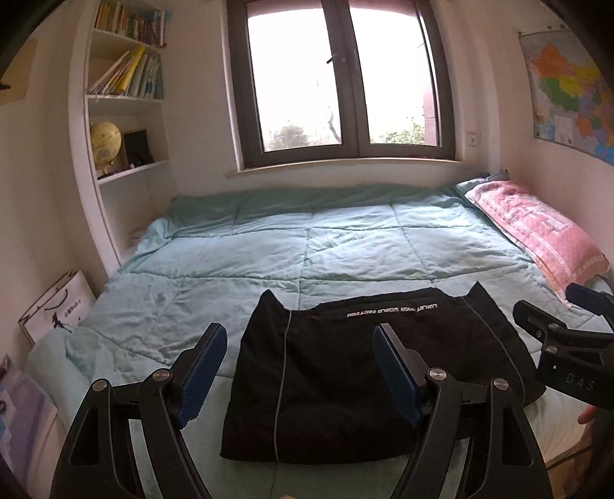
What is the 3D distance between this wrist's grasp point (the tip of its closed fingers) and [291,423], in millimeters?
173

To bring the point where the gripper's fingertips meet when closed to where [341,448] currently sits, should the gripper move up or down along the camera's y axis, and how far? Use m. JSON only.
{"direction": "down", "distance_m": 0.166}

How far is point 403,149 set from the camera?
1128mm

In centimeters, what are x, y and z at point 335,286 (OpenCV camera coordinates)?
(8.6, 6.4, 59.8)

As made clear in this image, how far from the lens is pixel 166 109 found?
3.014 feet

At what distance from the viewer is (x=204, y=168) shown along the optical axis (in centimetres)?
109.2

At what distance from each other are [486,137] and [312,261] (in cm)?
118.8

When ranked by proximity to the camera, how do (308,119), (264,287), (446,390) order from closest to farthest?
(446,390), (264,287), (308,119)

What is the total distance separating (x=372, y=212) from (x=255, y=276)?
0.62 m

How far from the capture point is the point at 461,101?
839 millimetres

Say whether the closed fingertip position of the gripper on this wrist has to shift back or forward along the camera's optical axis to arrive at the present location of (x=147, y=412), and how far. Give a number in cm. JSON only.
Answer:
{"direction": "back", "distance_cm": 7.8}

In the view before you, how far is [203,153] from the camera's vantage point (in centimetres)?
105.5

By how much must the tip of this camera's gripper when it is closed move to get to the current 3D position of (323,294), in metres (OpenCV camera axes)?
(0.054, 0.047, 0.442)

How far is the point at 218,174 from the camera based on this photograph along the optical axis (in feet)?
3.63

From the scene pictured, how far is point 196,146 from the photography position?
1034 mm

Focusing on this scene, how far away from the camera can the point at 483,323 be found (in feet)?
0.84

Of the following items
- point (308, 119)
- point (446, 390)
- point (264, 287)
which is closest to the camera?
point (446, 390)

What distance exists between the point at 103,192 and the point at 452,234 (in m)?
1.50

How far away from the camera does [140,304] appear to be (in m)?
0.56

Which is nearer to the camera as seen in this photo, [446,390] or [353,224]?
[446,390]

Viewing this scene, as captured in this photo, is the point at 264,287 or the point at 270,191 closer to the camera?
the point at 264,287

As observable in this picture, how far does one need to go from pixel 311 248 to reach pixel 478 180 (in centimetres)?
91.6

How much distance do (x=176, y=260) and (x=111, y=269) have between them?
0.948ft

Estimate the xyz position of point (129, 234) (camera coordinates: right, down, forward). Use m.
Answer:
(-0.892, -0.137, 0.989)

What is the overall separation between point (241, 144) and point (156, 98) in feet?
1.87

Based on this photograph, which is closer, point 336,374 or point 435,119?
point 336,374

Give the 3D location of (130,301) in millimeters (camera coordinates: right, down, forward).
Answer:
(-513, 122, 566)
